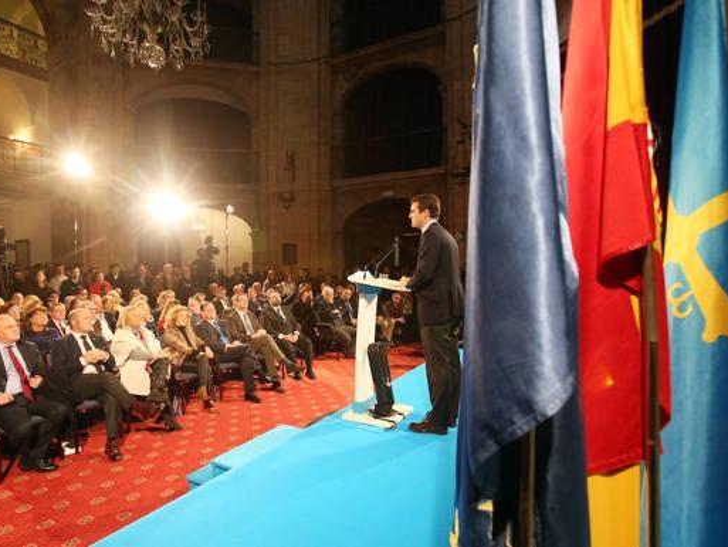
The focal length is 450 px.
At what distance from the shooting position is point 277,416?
17.3 feet

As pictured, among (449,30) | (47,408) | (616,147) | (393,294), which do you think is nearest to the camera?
(616,147)

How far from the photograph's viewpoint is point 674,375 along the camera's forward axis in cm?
133

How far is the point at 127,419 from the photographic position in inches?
188

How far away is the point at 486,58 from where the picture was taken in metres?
1.06

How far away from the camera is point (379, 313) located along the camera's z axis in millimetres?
10555

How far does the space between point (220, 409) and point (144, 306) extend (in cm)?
156

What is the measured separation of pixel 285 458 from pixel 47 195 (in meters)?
13.1

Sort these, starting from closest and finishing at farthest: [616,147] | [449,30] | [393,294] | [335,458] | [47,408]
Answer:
[616,147] → [335,458] → [47,408] → [393,294] → [449,30]

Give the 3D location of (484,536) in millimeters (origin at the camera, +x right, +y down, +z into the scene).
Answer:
(275, 599, 1041)

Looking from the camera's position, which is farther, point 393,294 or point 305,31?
point 305,31

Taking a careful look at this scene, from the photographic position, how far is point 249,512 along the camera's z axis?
7.32 feet

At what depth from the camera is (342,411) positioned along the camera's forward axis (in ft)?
12.2

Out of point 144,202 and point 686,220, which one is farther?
point 144,202

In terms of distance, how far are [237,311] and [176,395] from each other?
1765 mm

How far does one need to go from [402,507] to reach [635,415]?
146cm

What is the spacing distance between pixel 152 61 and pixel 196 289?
6214 mm

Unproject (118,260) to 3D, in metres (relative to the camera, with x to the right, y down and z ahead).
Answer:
(-6.89, -0.36, 12.60)

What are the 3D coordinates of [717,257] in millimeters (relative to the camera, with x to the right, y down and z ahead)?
(971, -43, 1266)

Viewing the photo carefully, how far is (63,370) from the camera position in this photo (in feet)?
13.7

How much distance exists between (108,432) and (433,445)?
9.83 feet

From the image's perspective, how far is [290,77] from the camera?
1415 centimetres

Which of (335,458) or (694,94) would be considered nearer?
(694,94)
